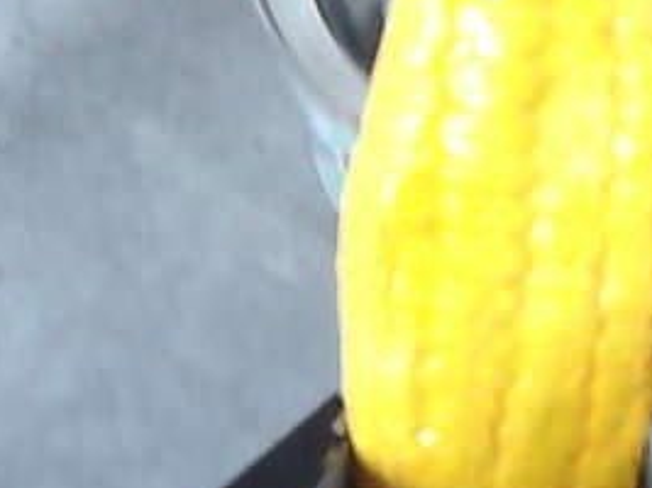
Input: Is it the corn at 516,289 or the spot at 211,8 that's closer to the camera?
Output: The corn at 516,289.
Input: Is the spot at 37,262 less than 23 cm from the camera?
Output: No.
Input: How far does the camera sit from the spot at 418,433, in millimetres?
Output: 111 mm.
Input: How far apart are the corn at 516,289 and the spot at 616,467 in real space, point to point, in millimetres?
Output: 23 mm.
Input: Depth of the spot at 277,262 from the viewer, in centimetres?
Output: 45.7 cm.
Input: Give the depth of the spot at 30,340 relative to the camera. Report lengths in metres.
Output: 0.477 m.
